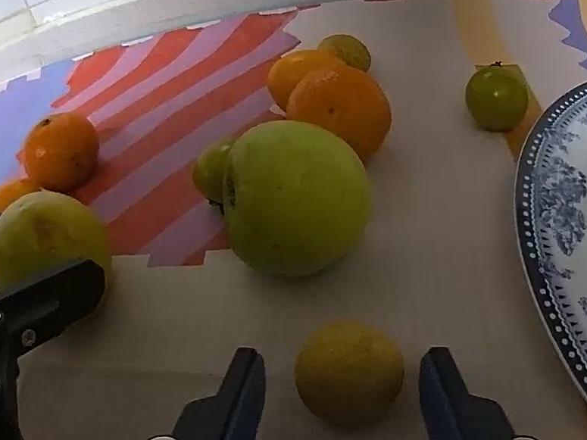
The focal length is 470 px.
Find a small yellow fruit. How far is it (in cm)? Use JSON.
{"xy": [349, 372], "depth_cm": 11.5}
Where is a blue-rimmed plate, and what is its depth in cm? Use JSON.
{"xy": [555, 198], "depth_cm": 15.2}
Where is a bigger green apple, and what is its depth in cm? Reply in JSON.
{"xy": [296, 198], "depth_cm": 12.9}
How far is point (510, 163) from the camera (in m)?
0.181
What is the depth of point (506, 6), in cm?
25.6
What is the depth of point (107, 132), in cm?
23.5
